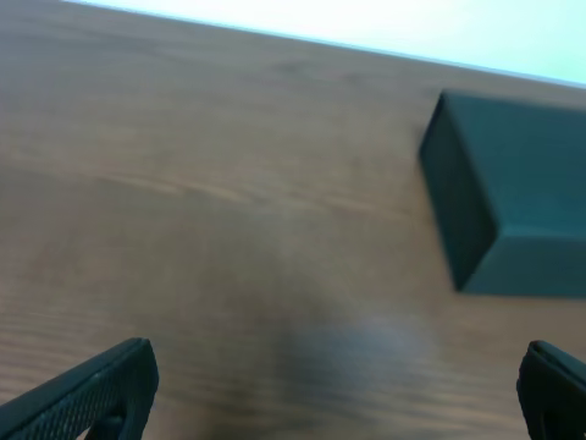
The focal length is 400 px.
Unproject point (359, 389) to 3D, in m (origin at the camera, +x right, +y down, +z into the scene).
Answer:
(0.045, 0.113, 0.261)

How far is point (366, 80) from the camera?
534 mm

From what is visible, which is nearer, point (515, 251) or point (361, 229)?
point (515, 251)

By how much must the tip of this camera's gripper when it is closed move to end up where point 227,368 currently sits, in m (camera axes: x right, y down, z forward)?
(-0.051, 0.064, 0.171)

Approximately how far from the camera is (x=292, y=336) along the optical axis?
0.283 m

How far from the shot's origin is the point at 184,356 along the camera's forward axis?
0.269m

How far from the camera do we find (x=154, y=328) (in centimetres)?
28.1

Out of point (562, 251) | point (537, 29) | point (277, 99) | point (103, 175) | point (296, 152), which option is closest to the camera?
point (562, 251)

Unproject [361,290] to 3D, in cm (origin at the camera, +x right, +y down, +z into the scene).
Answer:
(5.6, 5.6, 31.2)

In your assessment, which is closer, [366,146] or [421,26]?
[366,146]

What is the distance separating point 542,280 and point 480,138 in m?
0.126

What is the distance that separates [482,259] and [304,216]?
0.155 m

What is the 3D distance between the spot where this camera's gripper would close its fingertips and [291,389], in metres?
0.181

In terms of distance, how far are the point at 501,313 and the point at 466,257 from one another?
0.059 meters

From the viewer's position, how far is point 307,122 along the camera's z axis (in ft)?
1.494

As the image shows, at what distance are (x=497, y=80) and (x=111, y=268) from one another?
57.7 centimetres

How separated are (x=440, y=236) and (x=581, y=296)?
0.422ft

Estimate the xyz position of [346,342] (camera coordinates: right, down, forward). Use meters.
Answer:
(0.039, 0.088, 0.282)

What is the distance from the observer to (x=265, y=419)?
24.6cm

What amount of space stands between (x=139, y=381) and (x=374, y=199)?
31.4cm

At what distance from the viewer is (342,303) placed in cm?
30.3

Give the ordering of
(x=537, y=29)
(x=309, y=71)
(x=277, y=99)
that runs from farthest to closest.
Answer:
(x=537, y=29) > (x=309, y=71) > (x=277, y=99)

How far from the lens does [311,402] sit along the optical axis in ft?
0.833

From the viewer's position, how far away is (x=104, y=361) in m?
0.083

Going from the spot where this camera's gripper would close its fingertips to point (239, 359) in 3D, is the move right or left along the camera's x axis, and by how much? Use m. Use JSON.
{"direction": "left", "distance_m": 0.044}

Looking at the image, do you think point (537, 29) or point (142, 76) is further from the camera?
point (537, 29)

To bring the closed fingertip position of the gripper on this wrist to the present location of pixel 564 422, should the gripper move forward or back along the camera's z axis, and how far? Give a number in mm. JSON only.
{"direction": "back", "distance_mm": 21}
